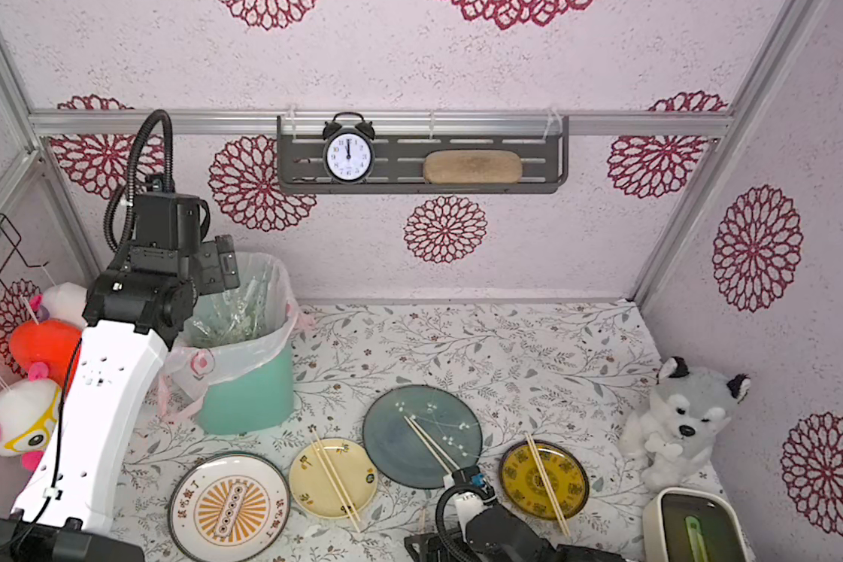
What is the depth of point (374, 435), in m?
0.999
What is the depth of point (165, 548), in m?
0.894
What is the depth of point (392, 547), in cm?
89.7
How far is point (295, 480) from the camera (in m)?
0.967
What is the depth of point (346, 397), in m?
1.085
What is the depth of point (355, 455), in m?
0.974
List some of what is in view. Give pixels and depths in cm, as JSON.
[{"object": "dark green glass plate", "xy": [394, 449], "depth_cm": 99.5}, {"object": "yellow black patterned plate", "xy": [521, 481], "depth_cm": 96.3}]
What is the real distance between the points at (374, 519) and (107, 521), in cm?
53.5
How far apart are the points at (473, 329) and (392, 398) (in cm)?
26.5
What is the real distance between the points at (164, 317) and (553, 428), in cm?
77.7
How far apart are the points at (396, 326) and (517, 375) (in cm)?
26.8
